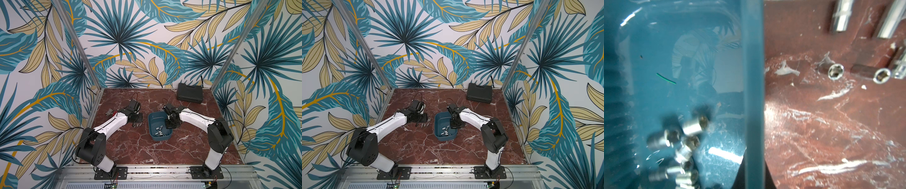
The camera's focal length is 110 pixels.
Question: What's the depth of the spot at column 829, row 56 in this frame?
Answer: ~107 mm

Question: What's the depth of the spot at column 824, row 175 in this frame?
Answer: ~162 mm

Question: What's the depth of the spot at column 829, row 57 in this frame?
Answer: ~108 mm

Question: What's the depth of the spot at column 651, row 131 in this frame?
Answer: ~118 mm

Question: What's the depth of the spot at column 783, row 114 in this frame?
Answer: ~134 mm

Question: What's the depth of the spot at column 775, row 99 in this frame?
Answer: ~128 mm

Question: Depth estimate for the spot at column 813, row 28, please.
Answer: ~101 mm

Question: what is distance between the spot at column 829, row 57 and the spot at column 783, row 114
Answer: ~75 mm

